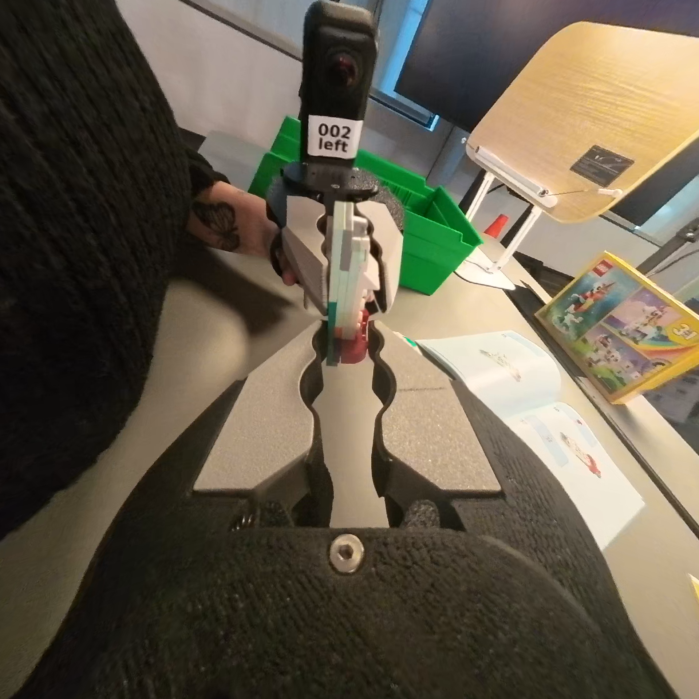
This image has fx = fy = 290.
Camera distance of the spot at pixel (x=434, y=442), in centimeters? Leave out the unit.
7.4
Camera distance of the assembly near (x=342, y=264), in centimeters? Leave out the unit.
9.9
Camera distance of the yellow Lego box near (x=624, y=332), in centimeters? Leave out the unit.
42.9
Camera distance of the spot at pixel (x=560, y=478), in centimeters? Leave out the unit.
28.7
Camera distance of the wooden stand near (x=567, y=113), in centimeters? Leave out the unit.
47.7
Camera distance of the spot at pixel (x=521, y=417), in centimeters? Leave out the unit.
32.3
